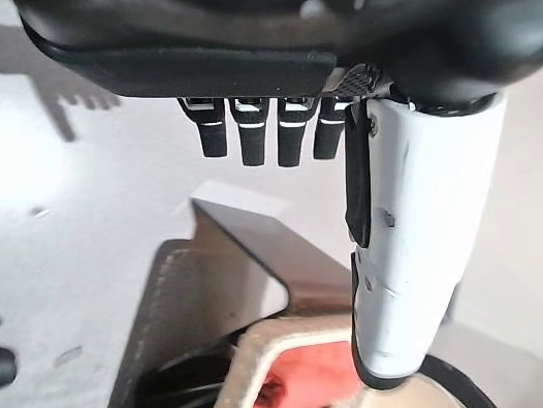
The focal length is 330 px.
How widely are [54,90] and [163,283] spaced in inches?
16.79

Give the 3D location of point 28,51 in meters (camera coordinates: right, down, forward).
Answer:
(-0.369, -0.232, 0.504)

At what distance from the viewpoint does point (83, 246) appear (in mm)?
602

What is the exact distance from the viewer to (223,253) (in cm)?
83.1

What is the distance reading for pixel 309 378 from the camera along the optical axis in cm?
46.4

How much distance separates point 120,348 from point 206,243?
0.879 ft

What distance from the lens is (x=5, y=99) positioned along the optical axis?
19.62 inches

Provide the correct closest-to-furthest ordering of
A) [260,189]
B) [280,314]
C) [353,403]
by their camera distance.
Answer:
1. [280,314]
2. [353,403]
3. [260,189]

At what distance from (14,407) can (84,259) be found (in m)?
0.260

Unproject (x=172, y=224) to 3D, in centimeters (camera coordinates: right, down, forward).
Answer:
(-21.1, 4.4, 72.5)

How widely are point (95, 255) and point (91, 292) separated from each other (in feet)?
0.228

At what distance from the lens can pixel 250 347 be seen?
0.404m

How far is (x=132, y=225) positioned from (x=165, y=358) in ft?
1.025

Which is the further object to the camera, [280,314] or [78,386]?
[78,386]

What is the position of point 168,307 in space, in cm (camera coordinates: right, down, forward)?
(-22.8, 22.8, 76.2)

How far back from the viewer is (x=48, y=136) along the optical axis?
1.775 feet

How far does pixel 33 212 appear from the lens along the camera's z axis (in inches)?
21.24

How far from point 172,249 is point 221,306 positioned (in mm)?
211

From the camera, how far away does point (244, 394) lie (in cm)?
40.1

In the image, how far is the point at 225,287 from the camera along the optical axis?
2.796 feet

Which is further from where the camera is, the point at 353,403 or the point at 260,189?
the point at 260,189

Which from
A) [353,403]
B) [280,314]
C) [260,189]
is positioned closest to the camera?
[280,314]
